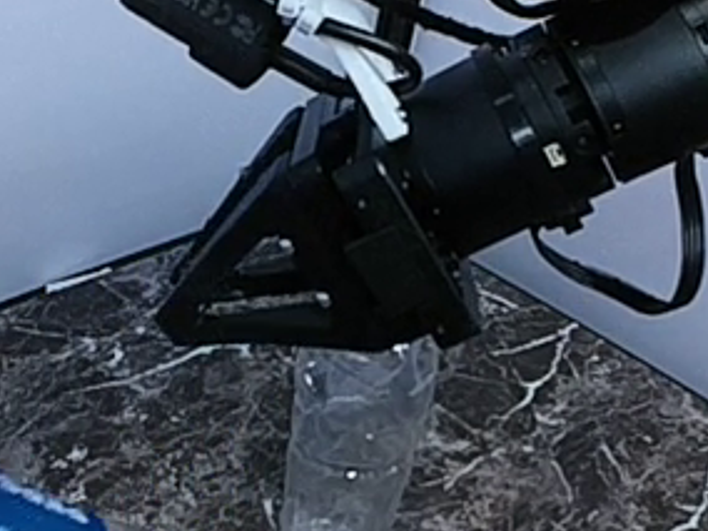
Which of the surface at 46,290 and the surface at 275,305 is at the front, depth-wise? Tell me briefly. The surface at 275,305 is in front.
Along the optical axis, what's the offset from the surface at 330,188 to the surface at 245,335? A rough figure will do. Tell me briefly. Something like 37 mm.
How much distance separates the camera from the surface at 459,68? A rough figure will do. Tell me briefly. Around 253 mm.
Is the surface at 11,474 at a shallower depth than the surface at 130,90? Write 1 for yes and 0 for no. 1
